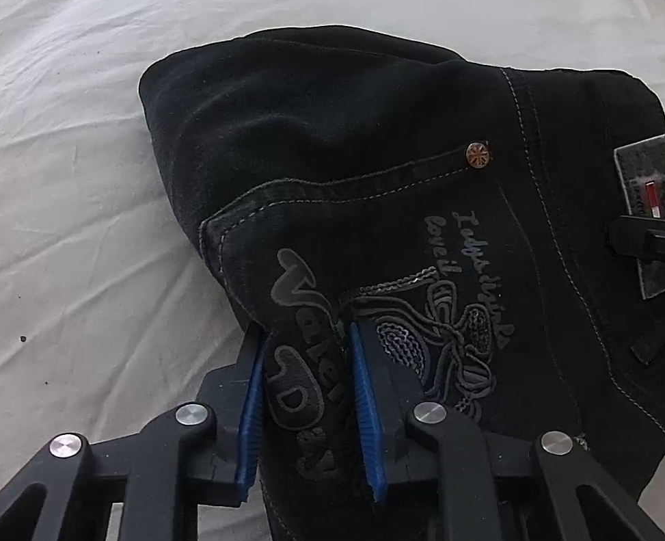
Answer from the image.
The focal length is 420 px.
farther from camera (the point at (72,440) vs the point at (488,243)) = The point at (488,243).
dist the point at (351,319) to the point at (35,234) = 0.132 meters.
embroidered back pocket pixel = (390,245)
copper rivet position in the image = (476,154)
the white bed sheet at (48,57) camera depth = 0.171 meters.
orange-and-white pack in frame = 0.
